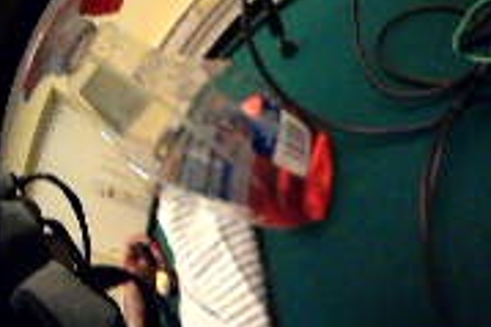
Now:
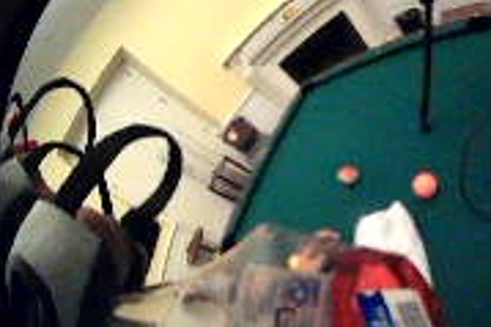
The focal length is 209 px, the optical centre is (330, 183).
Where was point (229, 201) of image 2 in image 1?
hidden
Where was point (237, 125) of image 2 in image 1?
hidden
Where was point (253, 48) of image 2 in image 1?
[171, 52]
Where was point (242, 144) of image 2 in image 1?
hidden
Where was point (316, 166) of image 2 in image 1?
hidden
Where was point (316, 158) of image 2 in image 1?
hidden
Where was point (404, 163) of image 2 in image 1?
hidden
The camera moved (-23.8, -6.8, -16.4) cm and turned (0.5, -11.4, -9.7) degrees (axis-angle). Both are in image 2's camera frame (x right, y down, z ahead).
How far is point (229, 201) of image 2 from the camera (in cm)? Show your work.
Match in image 1: hidden, so can't triangulate
Depth by eye ≈ 324.8 cm
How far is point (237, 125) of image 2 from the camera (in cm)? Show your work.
Match in image 1: hidden, so can't triangulate
Depth by eye ≈ 308.5 cm
